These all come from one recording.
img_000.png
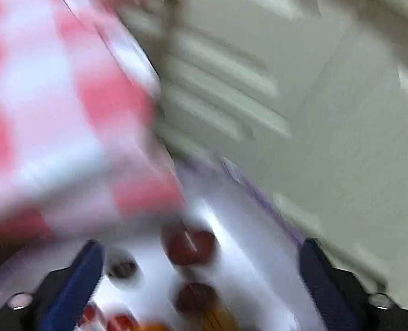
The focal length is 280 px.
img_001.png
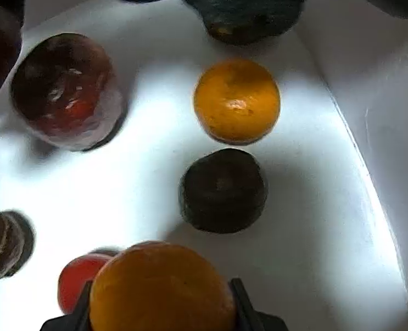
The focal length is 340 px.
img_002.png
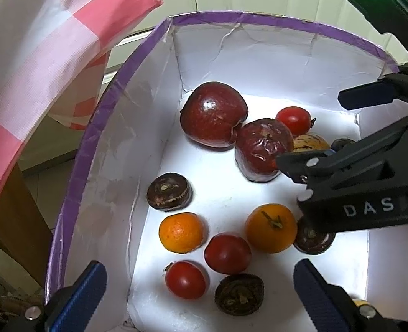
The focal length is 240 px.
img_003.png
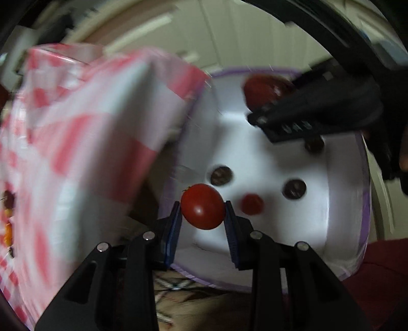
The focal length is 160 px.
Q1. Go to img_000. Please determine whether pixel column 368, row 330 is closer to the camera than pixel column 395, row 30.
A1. Yes

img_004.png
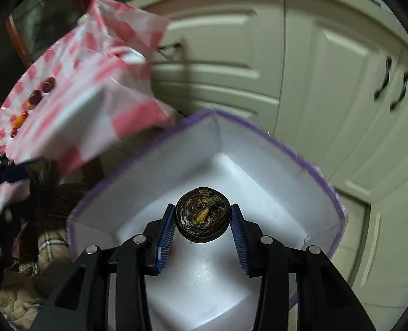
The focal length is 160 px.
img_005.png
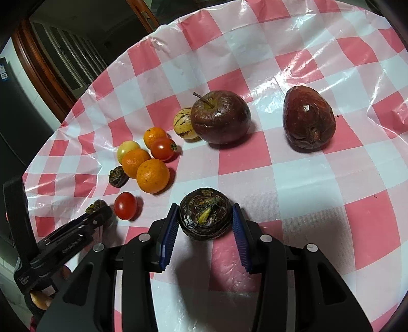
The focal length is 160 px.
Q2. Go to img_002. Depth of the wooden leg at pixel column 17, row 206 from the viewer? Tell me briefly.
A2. I'd say 12.0 cm.

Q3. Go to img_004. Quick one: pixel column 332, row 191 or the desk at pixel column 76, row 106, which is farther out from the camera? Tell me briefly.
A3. That's pixel column 332, row 191.

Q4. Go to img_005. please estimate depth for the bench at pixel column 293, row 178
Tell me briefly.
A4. Somewhere near 12.4 cm.

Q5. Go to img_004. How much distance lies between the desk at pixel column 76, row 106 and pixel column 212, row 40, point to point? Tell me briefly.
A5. Best guess: 39.0 cm.

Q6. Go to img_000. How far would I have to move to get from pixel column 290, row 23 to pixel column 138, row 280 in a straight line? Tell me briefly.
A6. 43.4 cm

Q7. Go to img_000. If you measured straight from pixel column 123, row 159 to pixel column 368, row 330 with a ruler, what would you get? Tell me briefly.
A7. Somewhere around 16.5 cm.

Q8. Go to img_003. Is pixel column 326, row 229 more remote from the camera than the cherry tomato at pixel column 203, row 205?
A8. Yes

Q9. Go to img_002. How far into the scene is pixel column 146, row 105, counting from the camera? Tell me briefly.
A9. Looks like 21.6 cm.

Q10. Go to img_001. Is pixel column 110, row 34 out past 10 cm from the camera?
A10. Yes

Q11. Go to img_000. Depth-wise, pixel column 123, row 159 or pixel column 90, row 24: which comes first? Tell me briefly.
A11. Pixel column 123, row 159 sits closer.

